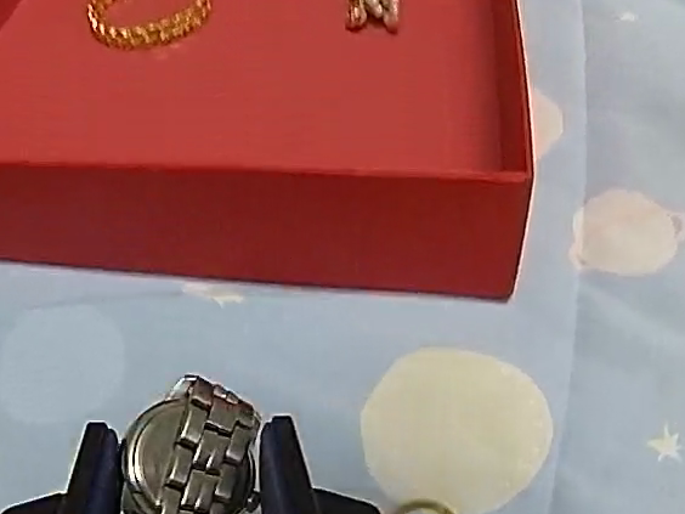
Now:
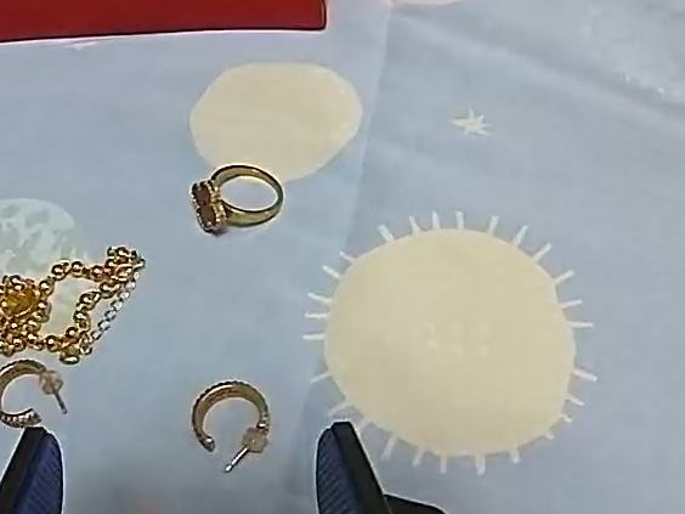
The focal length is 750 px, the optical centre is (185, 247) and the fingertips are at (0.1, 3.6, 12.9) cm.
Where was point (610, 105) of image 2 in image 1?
out of view
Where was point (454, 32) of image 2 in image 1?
[648, 314]
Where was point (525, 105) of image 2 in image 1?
out of view
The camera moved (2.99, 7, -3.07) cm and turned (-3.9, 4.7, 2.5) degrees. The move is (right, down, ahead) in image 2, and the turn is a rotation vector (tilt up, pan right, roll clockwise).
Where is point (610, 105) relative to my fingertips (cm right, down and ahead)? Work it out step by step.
Same point in image 1: out of view, so can't triangulate
Depth ≈ 19.6 cm
Right of the camera ≈ 12.7 cm
Down from the camera ≈ -4.3 cm
Offset = (right, down, depth) - fingertips = (12.7, -4.3, 19.6) - (0.1, 3.6, 12.9) = (12.6, -7.9, 6.7) cm
Would the fingertips close on that exact spot? no
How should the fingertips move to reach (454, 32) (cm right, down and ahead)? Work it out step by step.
Same point in image 1: (648, 314)
Lens distortion: too large to triangulate
Depth ≈ 22.5 cm
Right of the camera ≈ 8.7 cm
Down from the camera ≈ -7.0 cm
Offset = (right, down, depth) - fingertips = (8.7, -7.0, 22.5) - (0.1, 3.6, 12.9) = (8.6, -10.6, 9.6) cm
Would the fingertips close on that exact spot? no
